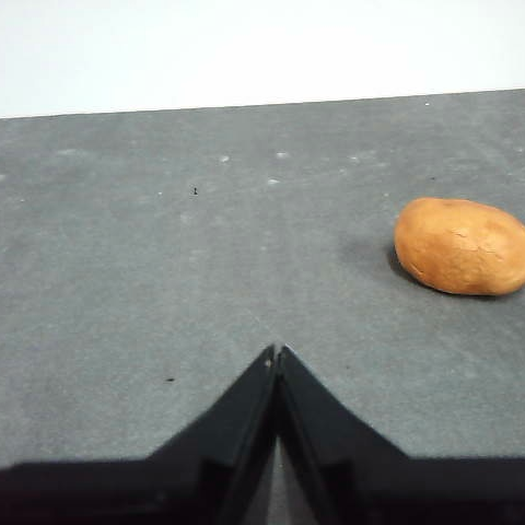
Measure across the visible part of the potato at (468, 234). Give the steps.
Actual size ≈ 6.2 cm
Edges: (463, 295), (471, 201)
Apparent size = √((471 − 463)² + (295 − 201)²) = 94 px
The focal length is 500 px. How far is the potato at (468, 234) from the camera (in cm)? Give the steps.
Depth = focal length × actual size ÷ apparent size = 500 × 6.2 ÷ 94 = 33.0 cm
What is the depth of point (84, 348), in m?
0.299
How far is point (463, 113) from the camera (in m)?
0.646
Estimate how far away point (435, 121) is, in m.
0.621
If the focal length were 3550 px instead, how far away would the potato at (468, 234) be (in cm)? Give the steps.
Depth = focal length × actual size ÷ apparent size = 3550 × 6.2 ÷ 94 = 234.1 cm
